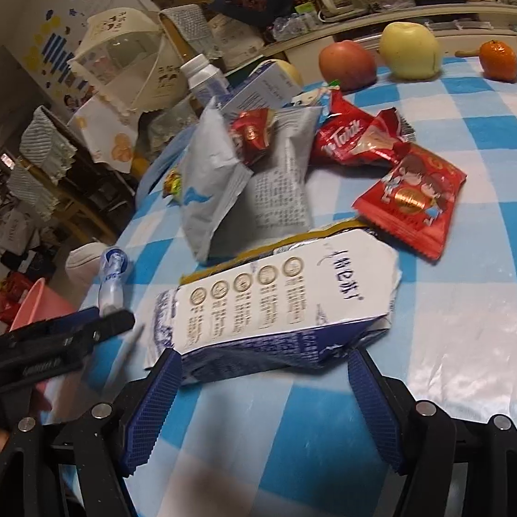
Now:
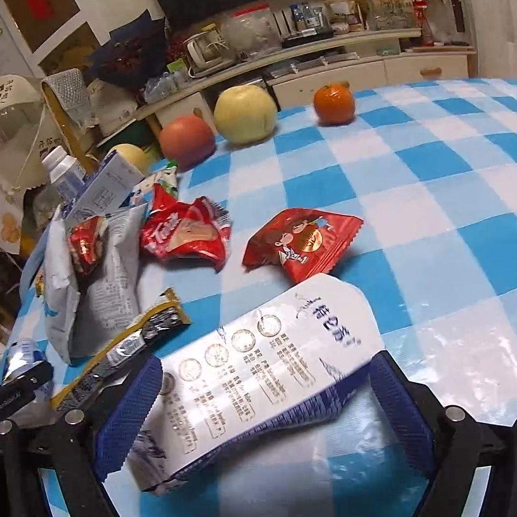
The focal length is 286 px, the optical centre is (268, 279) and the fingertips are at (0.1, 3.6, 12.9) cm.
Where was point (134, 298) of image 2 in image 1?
[304, 197]
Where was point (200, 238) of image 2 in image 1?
[390, 147]
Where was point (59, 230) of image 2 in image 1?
[215, 117]
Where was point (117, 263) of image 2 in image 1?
[292, 156]
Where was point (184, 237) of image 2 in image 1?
[372, 143]
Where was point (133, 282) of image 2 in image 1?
[302, 182]
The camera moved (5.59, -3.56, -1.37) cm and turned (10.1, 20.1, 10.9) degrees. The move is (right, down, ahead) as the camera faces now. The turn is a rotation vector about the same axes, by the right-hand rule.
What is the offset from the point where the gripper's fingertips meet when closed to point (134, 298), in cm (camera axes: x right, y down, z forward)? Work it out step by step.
In image 1: (304, 197)
Lens distortion: too large to triangulate
Depth ≈ 20.9 cm
Right of the camera ≈ -10.6 cm
Down from the camera ≈ 1.5 cm
From the fingertips = (right, down, depth) - fingertips = (-10.6, 1.5, 20.9) - (0.1, 3.6, 12.9) = (-10.7, -2.1, 8.0) cm
Would closing now pinch that exact spot? no
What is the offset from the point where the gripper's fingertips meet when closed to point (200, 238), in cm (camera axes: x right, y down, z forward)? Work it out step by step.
In image 1: (390, 147)
Lens distortion: too large to triangulate
Depth ≈ 21.6 cm
Right of the camera = (x - centre x) · depth / focal length = (200 - 268) · 21.6 / 286 = -5.1 cm
Down from the camera = (y - centre y) · depth / focal length = (238 - 279) · 21.6 / 286 = -3.1 cm
From the fingertips = (right, down, depth) - fingertips = (-5.1, -3.1, 21.6) - (0.1, 3.6, 12.9) = (-5.2, -6.7, 8.7) cm
Would closing now pinch that exact spot? no
